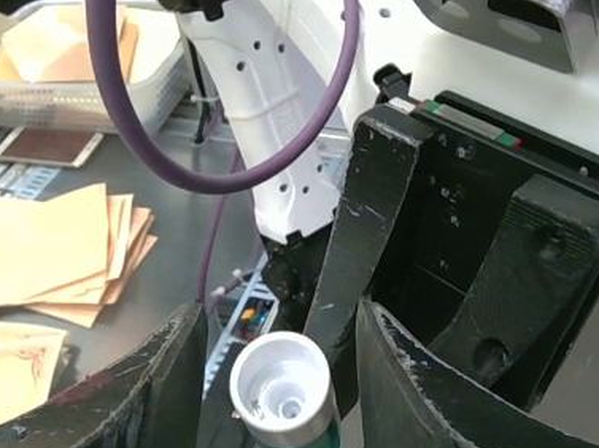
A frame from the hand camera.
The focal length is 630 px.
1. Depth reading at the glue stick? Use millimetres. Just the number.
119
